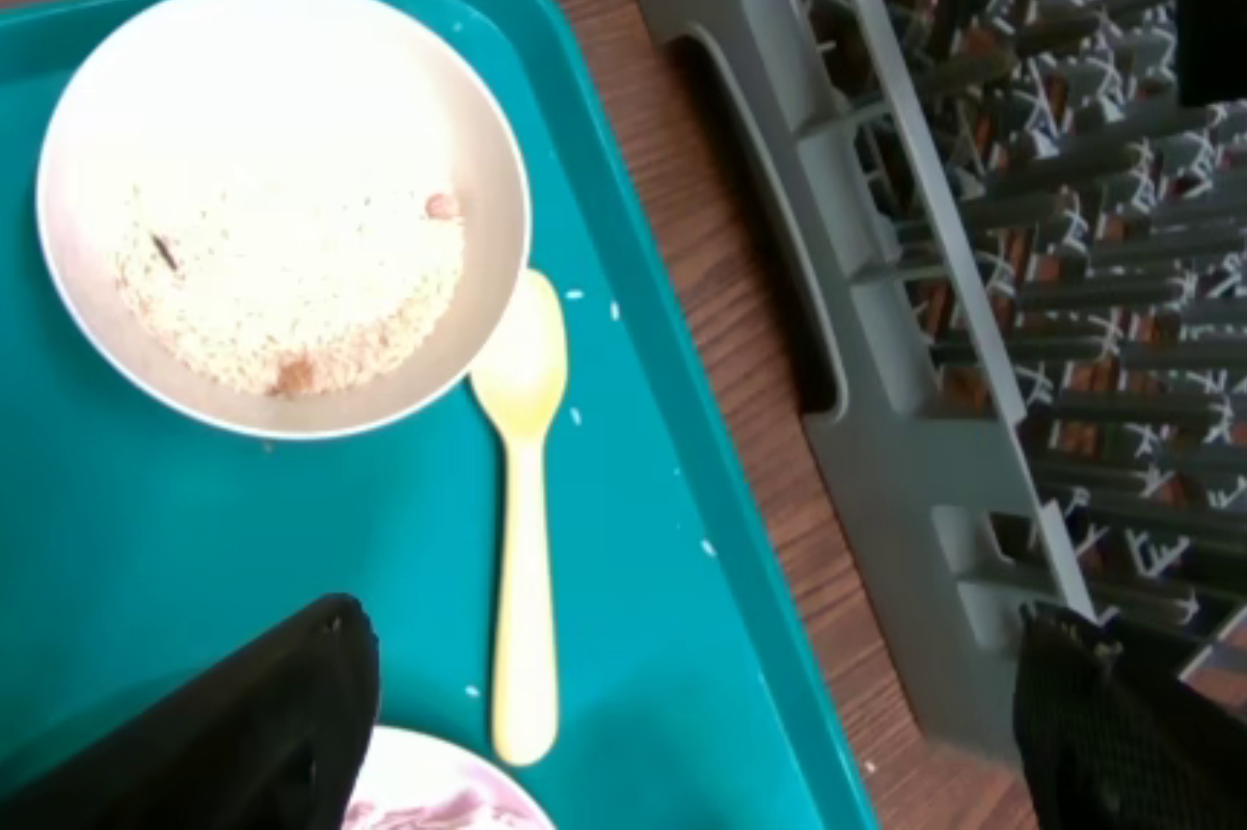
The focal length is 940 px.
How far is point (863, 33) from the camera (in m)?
0.274
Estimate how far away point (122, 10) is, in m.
0.259
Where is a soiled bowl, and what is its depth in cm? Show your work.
Position in the image: (264, 59)
Opposite edges: (179, 410), (382, 3)
Size in pixels = √((382 − 179)² + (410 − 3)²) = 455 px
Physical size ≈ 12.0 cm
Depth = focal length × physical size / size in pixels = 940 × 12.0 / 455 = 24.8 cm
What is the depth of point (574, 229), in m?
0.330
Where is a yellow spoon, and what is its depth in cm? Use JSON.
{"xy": [519, 368], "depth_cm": 30.7}
